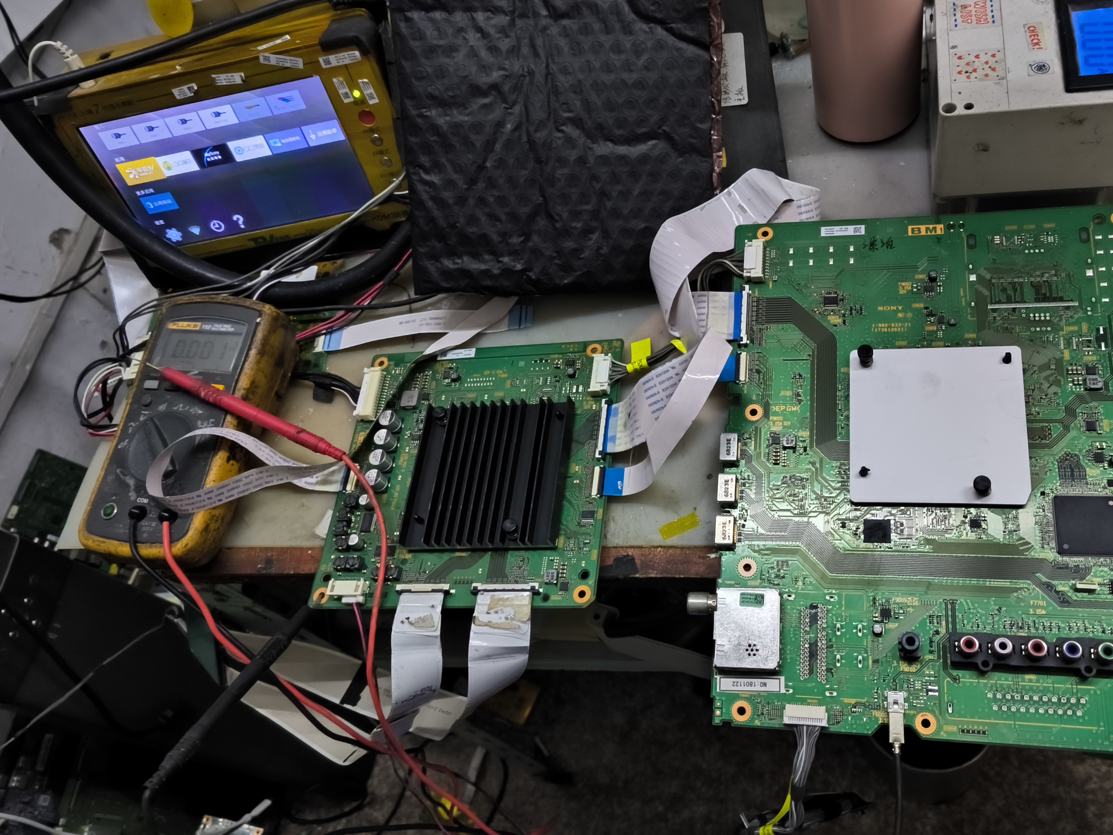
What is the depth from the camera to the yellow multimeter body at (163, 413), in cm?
59.7
